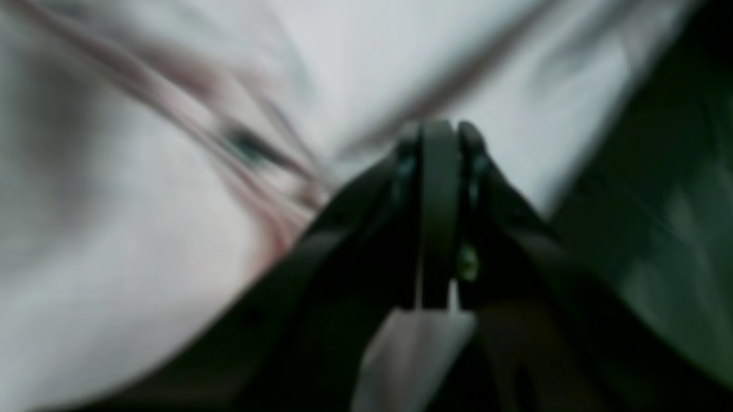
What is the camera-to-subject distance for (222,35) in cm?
16.0

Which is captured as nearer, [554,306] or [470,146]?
[554,306]

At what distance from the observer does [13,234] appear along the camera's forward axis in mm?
157

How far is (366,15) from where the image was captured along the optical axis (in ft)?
0.524

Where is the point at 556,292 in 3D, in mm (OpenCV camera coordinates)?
(28, 13, 64)

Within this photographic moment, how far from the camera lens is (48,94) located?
0.159 meters

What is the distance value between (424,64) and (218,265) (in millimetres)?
100

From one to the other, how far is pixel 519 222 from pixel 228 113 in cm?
11.3

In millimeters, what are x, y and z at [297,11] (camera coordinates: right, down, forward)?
(-24, -70, 160)

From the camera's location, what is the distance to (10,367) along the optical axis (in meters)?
0.155

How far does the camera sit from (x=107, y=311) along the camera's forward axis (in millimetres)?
156

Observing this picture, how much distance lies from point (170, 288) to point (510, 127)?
0.130m

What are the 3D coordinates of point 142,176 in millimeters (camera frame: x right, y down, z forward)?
(-73, -10, 158)

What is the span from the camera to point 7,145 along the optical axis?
15.9cm

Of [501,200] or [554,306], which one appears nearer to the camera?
[554,306]

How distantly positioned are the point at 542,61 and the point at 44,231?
18.2 centimetres

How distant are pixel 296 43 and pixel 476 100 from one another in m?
0.068

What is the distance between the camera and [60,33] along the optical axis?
0.526 feet

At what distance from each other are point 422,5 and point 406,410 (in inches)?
5.59

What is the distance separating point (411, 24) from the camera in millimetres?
159

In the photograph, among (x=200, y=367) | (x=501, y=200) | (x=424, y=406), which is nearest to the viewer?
(x=200, y=367)

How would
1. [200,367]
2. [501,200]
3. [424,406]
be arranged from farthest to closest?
[424,406] > [501,200] > [200,367]

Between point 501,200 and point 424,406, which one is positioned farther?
point 424,406
